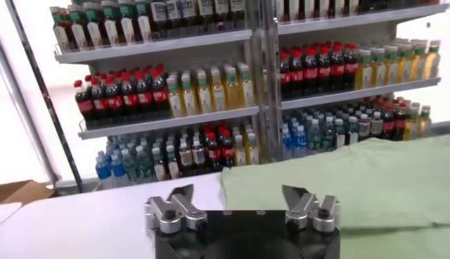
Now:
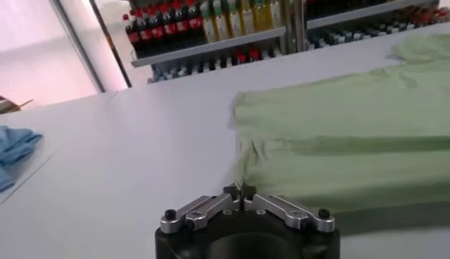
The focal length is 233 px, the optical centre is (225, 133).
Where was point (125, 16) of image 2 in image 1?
[78, 82]
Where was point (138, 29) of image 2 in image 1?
[92, 98]
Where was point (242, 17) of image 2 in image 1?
[213, 93]
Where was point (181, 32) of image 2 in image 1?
[142, 104]
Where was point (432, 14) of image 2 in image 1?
[392, 103]
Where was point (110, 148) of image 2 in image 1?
out of view
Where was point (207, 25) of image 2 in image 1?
[174, 99]
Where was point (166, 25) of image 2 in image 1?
[125, 96]
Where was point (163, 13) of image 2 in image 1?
[124, 82]
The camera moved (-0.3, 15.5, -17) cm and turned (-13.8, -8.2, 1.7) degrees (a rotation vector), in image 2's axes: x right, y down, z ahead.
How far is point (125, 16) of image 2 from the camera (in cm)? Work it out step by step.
In image 1: (78, 82)
Lens distortion: small
Corrected for the turn = (78, 82) rotated by (13.8, 8.2, -1.7) degrees = (109, 29)
Shift in x = 109 - 125 = -16 px
Pixels from centre = 109 - 225 = -116 px
Depth = (focal length * move right - pixels from centre * move ahead) / shift = (233 * (-0.3) - (-116) * (-17)) / (-16) = (-69.9 - 1972) / (-16) = -2041.9 / (-16) = 127.6 cm
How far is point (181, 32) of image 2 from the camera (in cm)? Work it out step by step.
In image 1: (142, 104)
Lens distortion: small
Corrected for the turn = (142, 104) rotated by (13.8, 8.2, -1.7) degrees = (173, 49)
Shift in y = 49 - 32 = 17 px
Pixels from centre = 49 - 133 = -84 px
Depth = (focal length * move down - pixels from centre * move ahead) / shift = (233 * 15.5 - (-84) * (-17)) / 17 = (3611.5 - 1428) / 17 = 2183.5 / 17 = 128.4 cm
